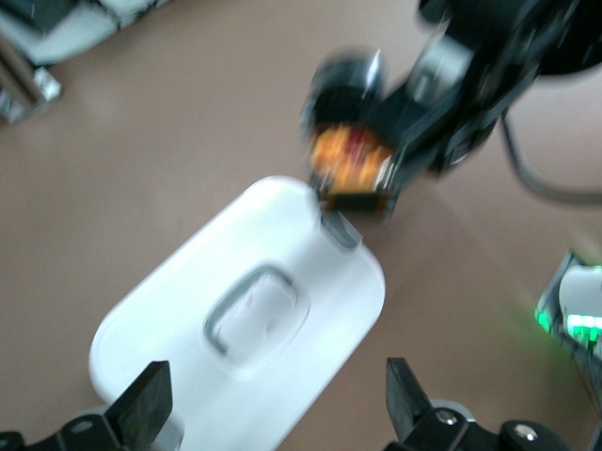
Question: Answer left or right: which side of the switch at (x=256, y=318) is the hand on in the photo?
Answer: right

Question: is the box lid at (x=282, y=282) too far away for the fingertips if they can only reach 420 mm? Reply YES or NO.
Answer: NO

